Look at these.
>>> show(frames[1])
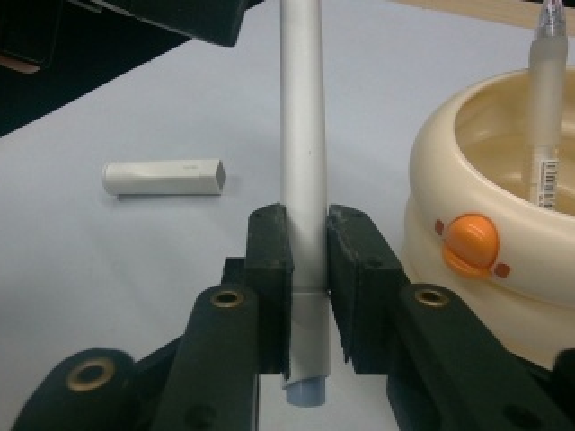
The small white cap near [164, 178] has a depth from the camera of 273 millimeters.
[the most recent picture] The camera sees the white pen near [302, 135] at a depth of 94 millimeters.
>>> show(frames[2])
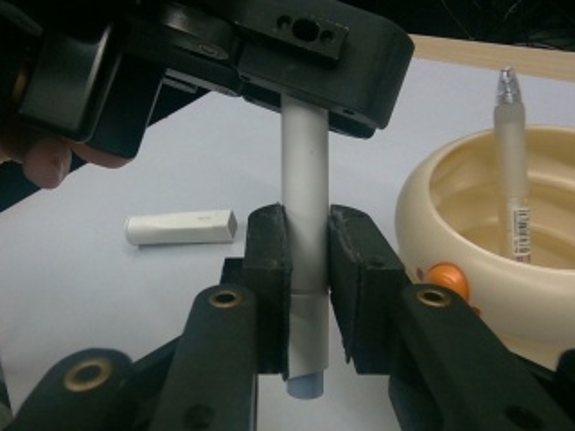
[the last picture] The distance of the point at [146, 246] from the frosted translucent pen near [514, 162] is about 266 millimeters.
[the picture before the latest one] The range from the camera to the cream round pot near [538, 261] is 111 millimeters.
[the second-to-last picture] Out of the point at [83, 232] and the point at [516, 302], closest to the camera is the point at [516, 302].
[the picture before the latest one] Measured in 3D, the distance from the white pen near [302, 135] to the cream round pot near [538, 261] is 76 millimeters.
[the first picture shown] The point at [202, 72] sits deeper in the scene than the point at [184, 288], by 172 millimeters.
